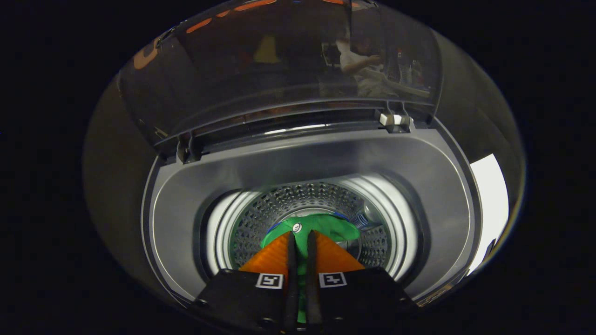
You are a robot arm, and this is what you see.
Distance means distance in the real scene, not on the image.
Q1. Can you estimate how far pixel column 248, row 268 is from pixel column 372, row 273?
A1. 76 mm.

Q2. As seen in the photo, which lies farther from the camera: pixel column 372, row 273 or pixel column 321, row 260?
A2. Pixel column 321, row 260.

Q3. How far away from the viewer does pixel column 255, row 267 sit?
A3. 78 mm.

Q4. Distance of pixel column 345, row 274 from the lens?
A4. 64 mm.

